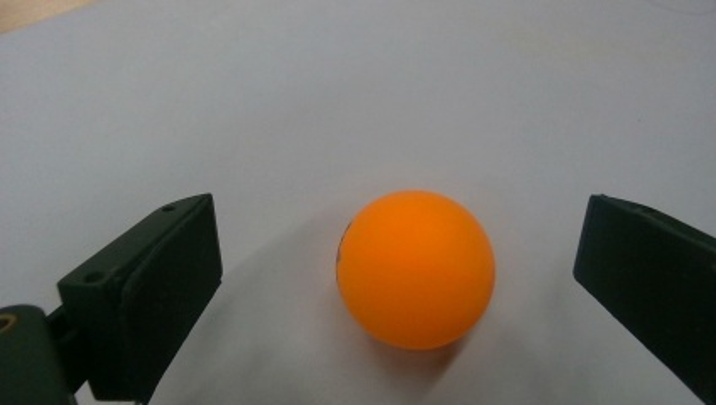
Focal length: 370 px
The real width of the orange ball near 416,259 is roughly 4 centimeters.
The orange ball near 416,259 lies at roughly 8 centimeters from the camera.
